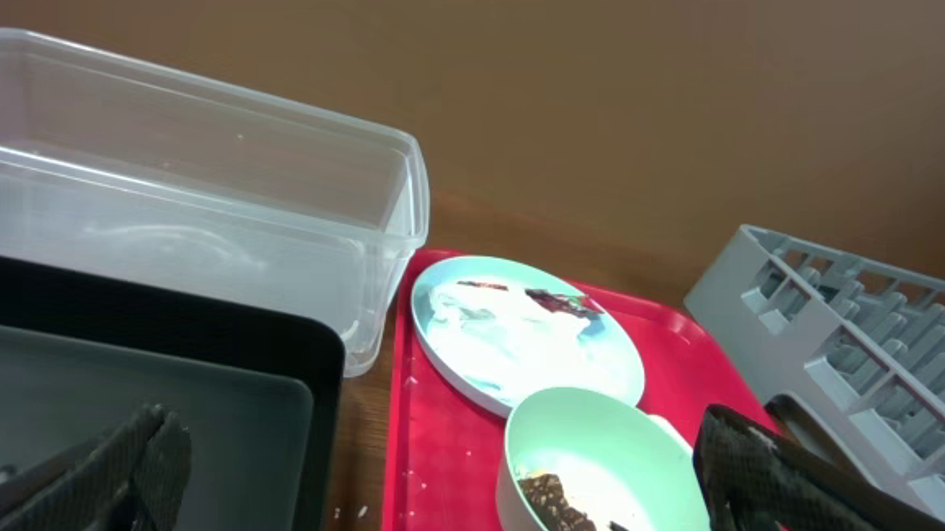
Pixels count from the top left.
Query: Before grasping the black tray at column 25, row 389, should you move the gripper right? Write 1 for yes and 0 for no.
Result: 0
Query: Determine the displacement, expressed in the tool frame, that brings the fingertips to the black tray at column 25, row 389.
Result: 0.206 m to the left; 0.106 m down; 0.130 m forward
